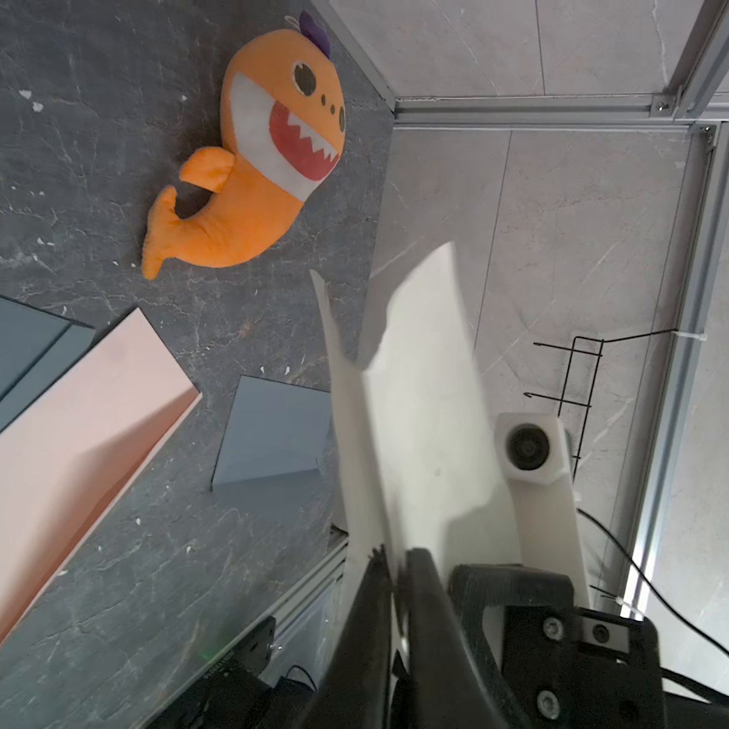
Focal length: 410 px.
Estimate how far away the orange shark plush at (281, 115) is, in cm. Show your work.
Physical size ≈ 21.4 cm
Edge pixels: (200, 265), (325, 35)
Apparent size = √((325 - 200)² + (265 - 35)²) = 262 px
Depth = focal length · physical size / apparent size = 410 · 21.4 / 262 = 33.5 cm
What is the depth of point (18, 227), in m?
0.25
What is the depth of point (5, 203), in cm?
23.8
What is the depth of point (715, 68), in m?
0.45
